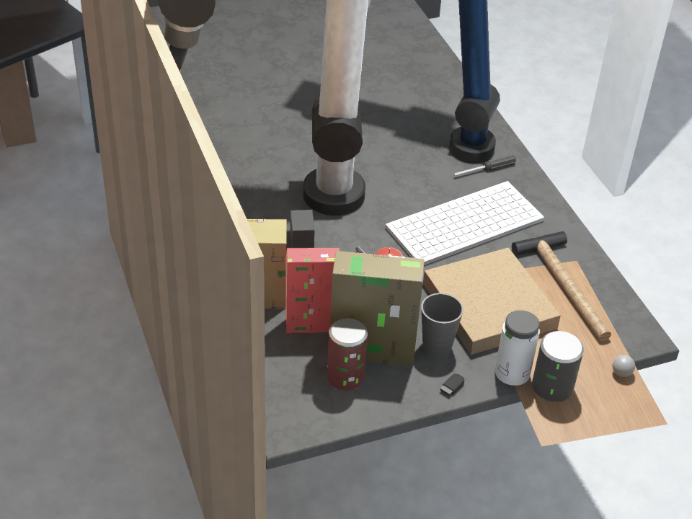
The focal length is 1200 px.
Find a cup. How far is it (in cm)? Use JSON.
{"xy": [440, 323], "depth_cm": 208.9}
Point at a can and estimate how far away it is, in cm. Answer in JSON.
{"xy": [557, 366], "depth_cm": 203.3}
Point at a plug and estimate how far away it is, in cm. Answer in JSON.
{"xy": [453, 384], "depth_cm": 210.2}
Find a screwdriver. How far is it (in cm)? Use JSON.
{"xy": [492, 164], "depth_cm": 255.2}
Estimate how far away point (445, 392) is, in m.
2.096
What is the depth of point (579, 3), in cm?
448.7
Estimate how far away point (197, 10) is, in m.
2.068
